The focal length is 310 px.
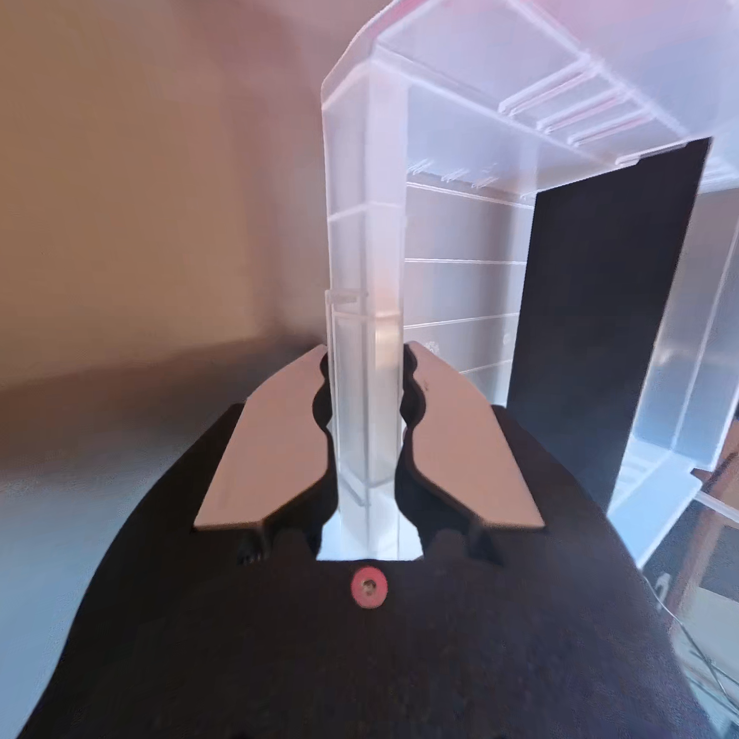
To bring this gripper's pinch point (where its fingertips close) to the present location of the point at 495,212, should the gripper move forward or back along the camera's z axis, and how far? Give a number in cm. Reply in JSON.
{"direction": "forward", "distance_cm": 4.3}

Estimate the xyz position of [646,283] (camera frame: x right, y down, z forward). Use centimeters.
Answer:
(13.5, -4.2, 15.2)

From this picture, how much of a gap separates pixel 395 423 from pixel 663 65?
0.134m

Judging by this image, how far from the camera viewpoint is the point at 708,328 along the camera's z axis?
9.37 inches

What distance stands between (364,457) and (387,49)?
0.122 meters

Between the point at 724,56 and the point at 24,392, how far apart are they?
0.226 metres

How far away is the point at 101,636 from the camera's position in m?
0.047

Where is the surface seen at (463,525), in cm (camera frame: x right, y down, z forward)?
(1.9, 3.2, 6.4)

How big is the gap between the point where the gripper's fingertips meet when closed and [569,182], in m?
0.152

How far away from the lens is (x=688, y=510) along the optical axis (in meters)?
1.299

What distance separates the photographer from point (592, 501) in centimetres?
6.6

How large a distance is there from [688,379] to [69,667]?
0.366m

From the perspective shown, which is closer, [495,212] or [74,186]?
[74,186]

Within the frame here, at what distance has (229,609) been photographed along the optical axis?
4.7cm

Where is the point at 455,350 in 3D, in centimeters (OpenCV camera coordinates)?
(5.5, -1.2, 19.7)

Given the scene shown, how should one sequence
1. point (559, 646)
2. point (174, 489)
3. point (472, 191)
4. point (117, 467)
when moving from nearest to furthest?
point (559, 646), point (174, 489), point (117, 467), point (472, 191)

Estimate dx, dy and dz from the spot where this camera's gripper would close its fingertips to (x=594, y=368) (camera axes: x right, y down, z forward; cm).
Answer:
(12.9, 0.8, 3.3)

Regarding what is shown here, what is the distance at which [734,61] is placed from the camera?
9.0cm

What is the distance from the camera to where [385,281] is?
0.328 feet

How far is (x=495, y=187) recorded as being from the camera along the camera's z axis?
0.177 metres

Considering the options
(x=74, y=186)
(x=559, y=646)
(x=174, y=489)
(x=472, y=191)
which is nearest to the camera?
(x=559, y=646)

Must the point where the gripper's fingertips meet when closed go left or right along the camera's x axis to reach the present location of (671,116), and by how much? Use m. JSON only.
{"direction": "right", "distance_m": 0.112}

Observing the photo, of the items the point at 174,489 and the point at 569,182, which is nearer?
the point at 174,489

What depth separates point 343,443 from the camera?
5.05 inches

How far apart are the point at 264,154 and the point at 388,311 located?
0.076 meters

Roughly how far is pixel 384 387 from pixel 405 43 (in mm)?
94

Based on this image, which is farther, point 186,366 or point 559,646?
point 186,366
